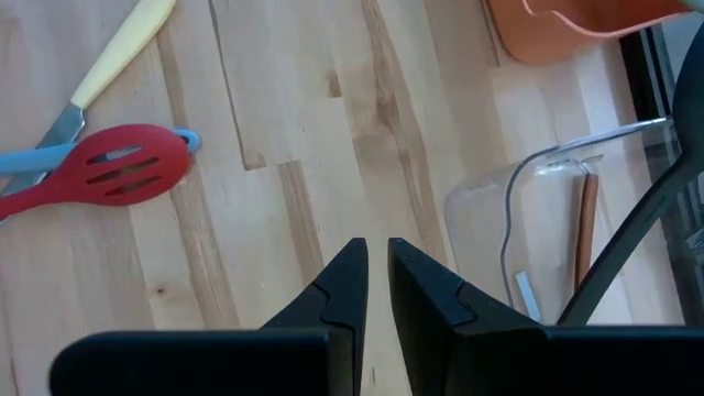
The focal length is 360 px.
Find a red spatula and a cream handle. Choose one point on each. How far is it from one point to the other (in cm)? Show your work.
Red spatula: at (94, 179), depth: about 24.0 cm
Cream handle: at (143, 23), depth: about 26.0 cm
Offset in the image plane: about 11.7 cm
Depth offset = 26.0 - 24.0 = 2.0 cm
Distance = sqrt(offset in the image plane^2 + depth offset^2) = sqrt(11.7^2 + 2.0^2) = 11.9 cm
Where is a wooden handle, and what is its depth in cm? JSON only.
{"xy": [587, 208], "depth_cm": 31.2}
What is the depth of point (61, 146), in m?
0.249
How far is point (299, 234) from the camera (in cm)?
28.1
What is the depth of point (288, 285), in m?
0.277
